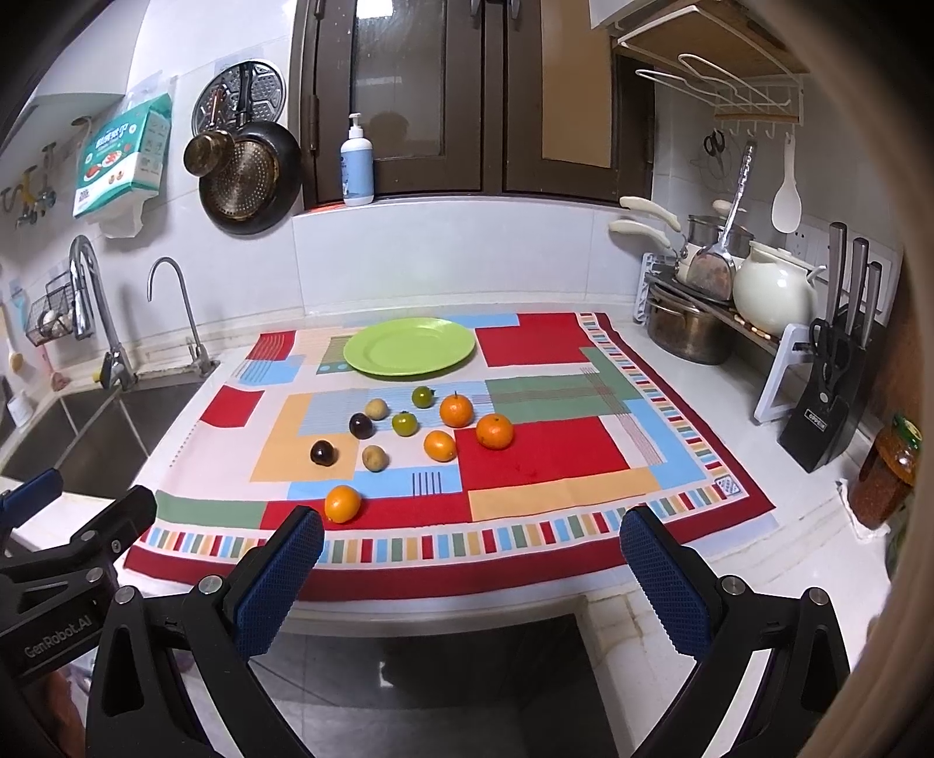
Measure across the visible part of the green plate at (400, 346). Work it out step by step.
Real size ~ 21.9 cm
Opposite edges: (344, 351), (474, 342)
Apparent size = sqrt((474 - 344)**2 + (351 - 342)**2) = 130 px
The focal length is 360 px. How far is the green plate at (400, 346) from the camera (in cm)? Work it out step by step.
Depth = focal length * real size / apparent size = 360 * 21.9 / 130 = 60.6 cm
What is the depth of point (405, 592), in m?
0.252
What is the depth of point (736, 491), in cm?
32.5
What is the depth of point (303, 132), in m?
0.496
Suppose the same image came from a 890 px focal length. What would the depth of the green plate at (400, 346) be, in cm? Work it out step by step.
Depth = focal length * real size / apparent size = 890 * 21.9 / 130 = 149.9 cm
